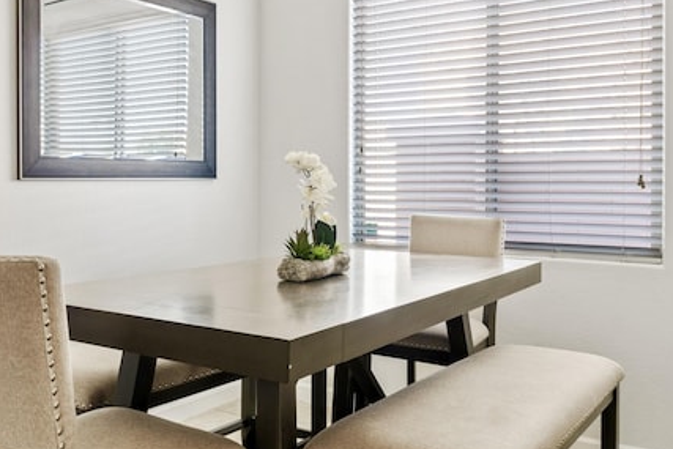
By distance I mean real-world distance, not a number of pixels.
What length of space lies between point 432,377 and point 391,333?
1.59 ft

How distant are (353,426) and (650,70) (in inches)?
81.8

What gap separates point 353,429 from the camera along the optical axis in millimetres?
1628

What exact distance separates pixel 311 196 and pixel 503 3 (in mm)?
1632

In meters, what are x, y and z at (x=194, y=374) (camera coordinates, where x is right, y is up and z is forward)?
(-0.45, -0.47, 2.25)

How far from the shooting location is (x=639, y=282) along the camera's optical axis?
296cm

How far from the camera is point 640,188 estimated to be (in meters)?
2.96

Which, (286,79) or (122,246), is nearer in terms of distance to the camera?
(122,246)

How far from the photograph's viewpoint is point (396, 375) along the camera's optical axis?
3.53 meters

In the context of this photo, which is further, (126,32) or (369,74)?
(369,74)

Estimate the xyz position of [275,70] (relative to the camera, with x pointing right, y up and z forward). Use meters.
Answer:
(-0.34, 0.84, 3.85)

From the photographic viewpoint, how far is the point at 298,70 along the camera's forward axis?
3.77 metres

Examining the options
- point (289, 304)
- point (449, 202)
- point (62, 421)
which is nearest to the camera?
point (62, 421)

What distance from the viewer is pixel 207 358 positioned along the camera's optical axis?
1394 mm

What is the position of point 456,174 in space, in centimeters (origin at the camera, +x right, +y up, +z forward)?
(56, 24, 339)

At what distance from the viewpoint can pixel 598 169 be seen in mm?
3056

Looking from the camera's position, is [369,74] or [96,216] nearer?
[96,216]

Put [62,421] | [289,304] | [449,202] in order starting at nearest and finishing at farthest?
[62,421] < [289,304] < [449,202]

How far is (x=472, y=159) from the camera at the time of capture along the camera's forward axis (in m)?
3.35

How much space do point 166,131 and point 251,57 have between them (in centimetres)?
79

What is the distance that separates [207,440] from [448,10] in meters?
2.48

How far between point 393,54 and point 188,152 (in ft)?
3.69

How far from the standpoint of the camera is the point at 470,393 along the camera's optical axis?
1.88m
